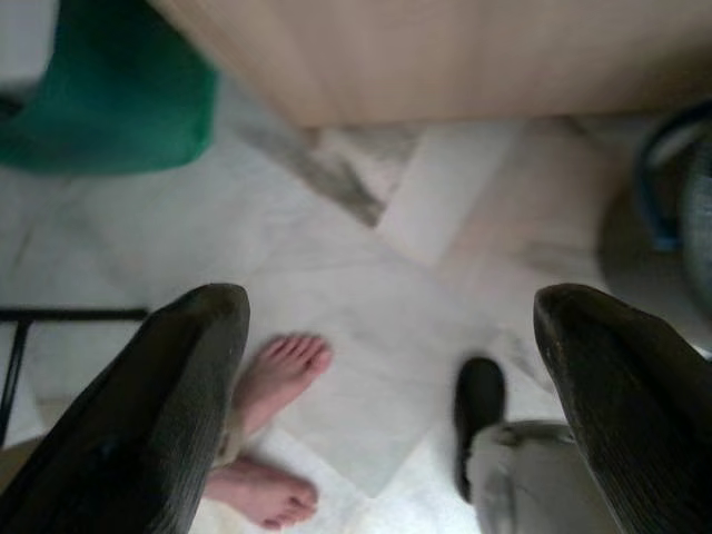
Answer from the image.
Operator: Which is farther away in this picture, point (138, 364) or point (436, 234)?
Robot: point (436, 234)
Operator: Report the depth value at point (411, 191). (in inches)
Robot: 26.9in.
Operator: I'd like the distance from the camera to point (395, 226). (in inches)
Robot: 26.9in from the camera.
Operator: What's the distance to point (363, 510) from the camera position? (in inches)
Robot: Close to 26.4in.
Operator: Please determine whether point (337, 465) is closer to the camera than point (116, 255).
Robot: yes
Operator: How much distance lies between point (436, 234) and point (363, 510), point to point? (in inches)
Robot: approx 16.8in
Operator: What's the distance between point (411, 191) and point (138, 364)? (in inches)
Robot: Just about 25.2in.
Operator: Between point (337, 465) and point (395, 226), what's the distance? (in inches)
Robot: approx 14.7in
